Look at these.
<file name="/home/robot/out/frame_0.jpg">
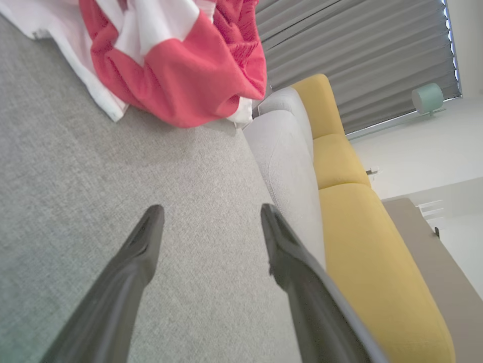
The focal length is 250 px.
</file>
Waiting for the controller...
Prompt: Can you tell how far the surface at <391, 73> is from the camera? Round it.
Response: About 3.2 m

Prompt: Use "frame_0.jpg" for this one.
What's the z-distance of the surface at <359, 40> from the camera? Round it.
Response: About 3.1 m

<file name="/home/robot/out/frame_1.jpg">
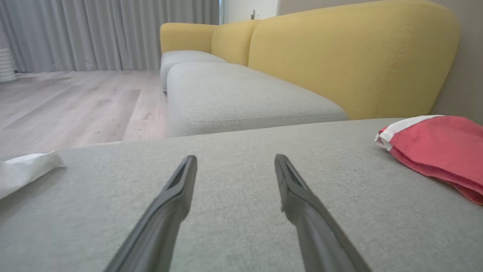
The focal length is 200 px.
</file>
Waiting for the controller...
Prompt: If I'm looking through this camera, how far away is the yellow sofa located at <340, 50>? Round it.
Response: About 0.7 m

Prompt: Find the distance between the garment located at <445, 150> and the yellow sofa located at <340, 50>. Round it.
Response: About 0.6 m

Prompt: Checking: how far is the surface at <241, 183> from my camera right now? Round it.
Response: About 0.2 m

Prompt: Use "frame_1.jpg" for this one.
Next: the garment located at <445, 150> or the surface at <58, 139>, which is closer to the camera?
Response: The garment located at <445, 150>

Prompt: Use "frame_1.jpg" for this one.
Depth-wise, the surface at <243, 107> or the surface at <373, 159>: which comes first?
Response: The surface at <373, 159>

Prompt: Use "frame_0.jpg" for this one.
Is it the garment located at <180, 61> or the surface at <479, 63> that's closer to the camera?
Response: The garment located at <180, 61>

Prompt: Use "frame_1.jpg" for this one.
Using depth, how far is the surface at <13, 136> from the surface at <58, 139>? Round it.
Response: About 0.3 m

